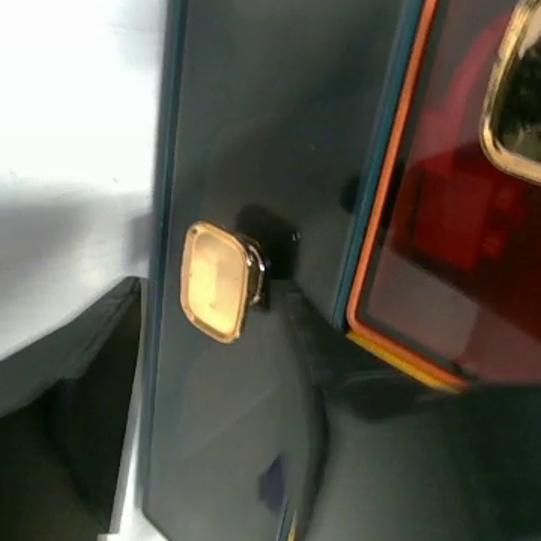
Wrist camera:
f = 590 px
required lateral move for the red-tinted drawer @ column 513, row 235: right
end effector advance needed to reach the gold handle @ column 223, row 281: 2.2 cm
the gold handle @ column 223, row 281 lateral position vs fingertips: right by 0.3 cm
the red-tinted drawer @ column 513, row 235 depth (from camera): 13.5 cm
